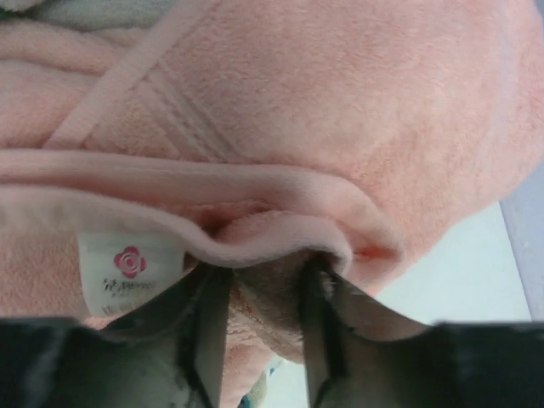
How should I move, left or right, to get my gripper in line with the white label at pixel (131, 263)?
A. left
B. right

A

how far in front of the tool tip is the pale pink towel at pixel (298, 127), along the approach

0.7 cm

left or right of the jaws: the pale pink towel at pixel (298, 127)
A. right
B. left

A

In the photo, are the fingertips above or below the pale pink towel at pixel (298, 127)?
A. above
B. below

B

